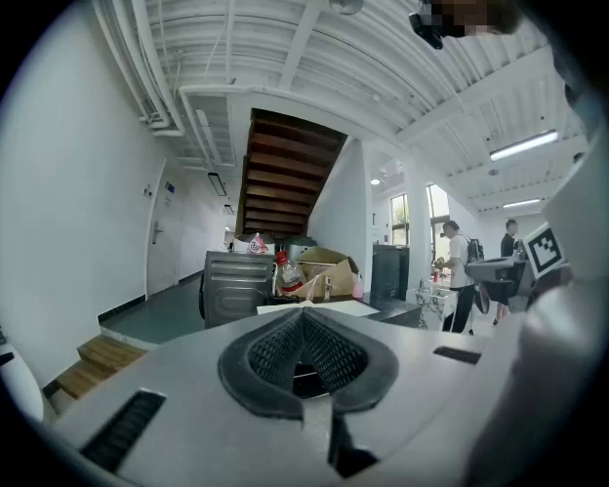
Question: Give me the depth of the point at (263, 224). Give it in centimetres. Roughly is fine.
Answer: 286 cm

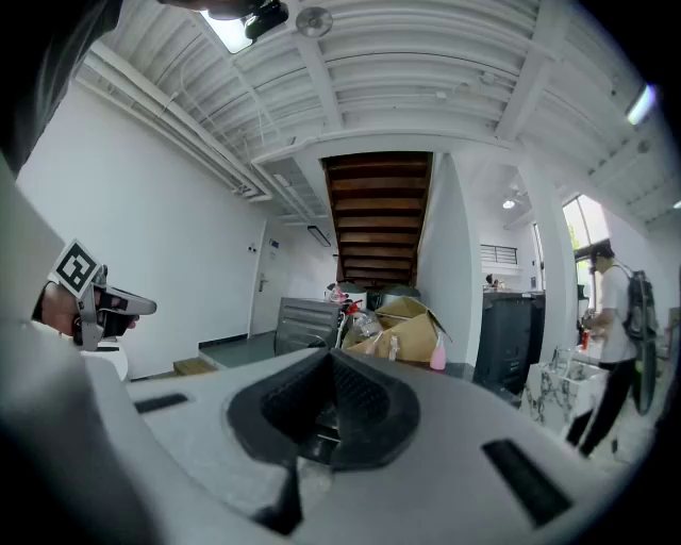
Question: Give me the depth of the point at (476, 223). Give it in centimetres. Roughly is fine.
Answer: 102 cm

